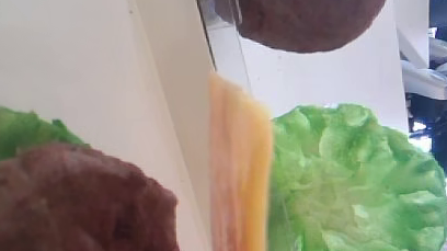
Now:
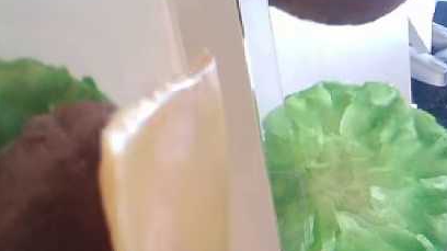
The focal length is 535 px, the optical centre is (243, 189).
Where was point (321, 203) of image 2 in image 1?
[307, 223]
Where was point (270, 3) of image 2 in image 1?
[242, 36]
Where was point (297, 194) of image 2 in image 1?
[282, 216]
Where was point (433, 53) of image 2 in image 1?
[433, 67]
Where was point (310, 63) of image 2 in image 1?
[295, 88]
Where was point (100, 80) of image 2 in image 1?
[77, 120]
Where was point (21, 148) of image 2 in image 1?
out of view
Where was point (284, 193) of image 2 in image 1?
[270, 215]
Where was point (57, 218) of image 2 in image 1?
out of view
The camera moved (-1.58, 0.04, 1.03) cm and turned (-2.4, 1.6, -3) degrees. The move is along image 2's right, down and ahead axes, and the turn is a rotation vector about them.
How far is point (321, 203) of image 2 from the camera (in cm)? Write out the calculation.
Same point in image 1: (307, 223)
Lens distortion: small
Without the rotation = (307, 223) rotated by (2.4, -1.6, 3) degrees = (291, 203)
Parallax in x = 291 − 321 = -30 px
Pixels from centre = 291 − 243 = 48 px
Depth = (focal length × move right − pixels from centre × move ahead) / parallax = (535 × (-1.58) − 48 × 1.03) / (-30) = (-845.3 − 49.44) / (-30) = -894.74 / (-30) = 29.8 cm
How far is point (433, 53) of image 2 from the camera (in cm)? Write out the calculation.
Same point in image 1: (433, 67)
Lens distortion: small
Without the rotation = (433, 67) rotated by (2.4, -1.6, 3) degrees = (425, 54)
Parallax in x = 425 − 433 = -8 px, too small to triangulate
Depth by eye ≈ 153.3 cm
